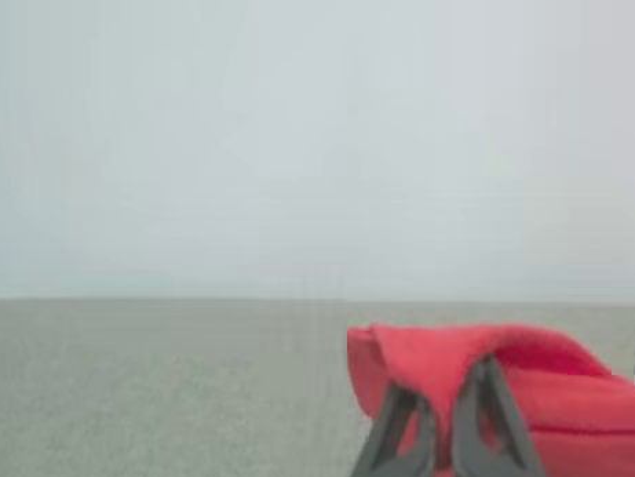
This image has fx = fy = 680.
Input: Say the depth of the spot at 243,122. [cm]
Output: 57 cm
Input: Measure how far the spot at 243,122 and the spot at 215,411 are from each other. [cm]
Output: 30 cm
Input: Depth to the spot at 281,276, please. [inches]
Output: 24 in
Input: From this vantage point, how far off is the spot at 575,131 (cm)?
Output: 56 cm
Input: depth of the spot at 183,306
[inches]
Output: 18 in
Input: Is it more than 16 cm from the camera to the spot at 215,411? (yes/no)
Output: yes
